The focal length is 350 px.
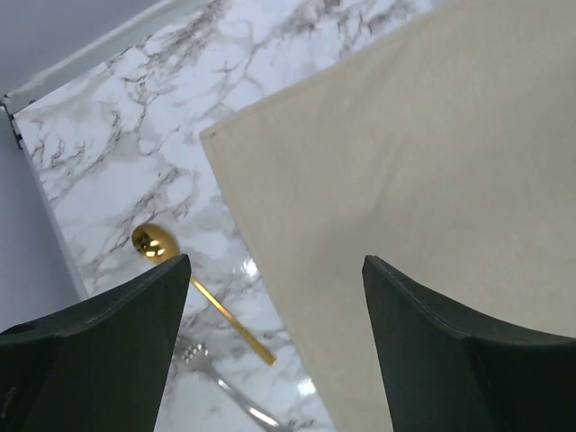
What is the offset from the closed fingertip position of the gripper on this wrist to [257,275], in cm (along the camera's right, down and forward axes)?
(-2.9, 4.2, 23.6)

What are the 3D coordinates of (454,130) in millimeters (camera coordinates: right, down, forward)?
(171, -93, 364)

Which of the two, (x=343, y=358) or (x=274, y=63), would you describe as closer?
(x=343, y=358)

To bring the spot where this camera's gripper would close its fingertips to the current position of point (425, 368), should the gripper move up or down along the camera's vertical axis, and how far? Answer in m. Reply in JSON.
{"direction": "down", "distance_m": 0.017}

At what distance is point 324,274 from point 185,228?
0.537ft

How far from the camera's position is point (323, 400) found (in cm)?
37.0

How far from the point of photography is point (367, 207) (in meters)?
0.373

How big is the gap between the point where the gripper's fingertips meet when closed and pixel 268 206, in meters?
0.241

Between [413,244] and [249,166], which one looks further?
[249,166]

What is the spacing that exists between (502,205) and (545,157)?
6.5 cm

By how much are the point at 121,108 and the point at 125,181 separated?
3.46 inches

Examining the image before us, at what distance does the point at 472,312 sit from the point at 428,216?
0.963 ft

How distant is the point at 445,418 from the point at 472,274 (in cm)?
32.0

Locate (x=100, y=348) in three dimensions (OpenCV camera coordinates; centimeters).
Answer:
(-4.4, 3.0, 8.1)

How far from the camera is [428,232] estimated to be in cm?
36.3

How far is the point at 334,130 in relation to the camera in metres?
0.381

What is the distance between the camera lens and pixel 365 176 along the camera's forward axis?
1.229ft

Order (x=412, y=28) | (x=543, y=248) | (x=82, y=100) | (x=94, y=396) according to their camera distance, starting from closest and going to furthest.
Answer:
(x=94, y=396) → (x=543, y=248) → (x=412, y=28) → (x=82, y=100)

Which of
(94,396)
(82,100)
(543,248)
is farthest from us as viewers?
(82,100)

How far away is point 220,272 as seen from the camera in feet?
1.281

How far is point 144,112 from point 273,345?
0.998ft

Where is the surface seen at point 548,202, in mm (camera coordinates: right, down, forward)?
(259, -17, 349)

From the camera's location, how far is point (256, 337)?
0.382 metres

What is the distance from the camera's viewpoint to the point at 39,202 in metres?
0.438

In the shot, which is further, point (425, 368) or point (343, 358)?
point (343, 358)

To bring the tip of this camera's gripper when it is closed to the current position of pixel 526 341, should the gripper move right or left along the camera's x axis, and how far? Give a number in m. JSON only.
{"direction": "right", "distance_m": 0.049}

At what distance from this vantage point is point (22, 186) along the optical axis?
441 mm
